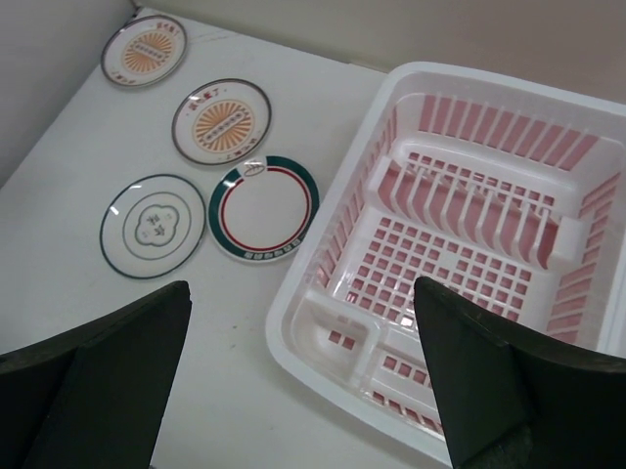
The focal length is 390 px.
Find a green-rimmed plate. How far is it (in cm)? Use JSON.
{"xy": [264, 204], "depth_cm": 60.7}
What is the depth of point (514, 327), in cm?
9.2
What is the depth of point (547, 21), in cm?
47.8
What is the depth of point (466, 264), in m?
0.523
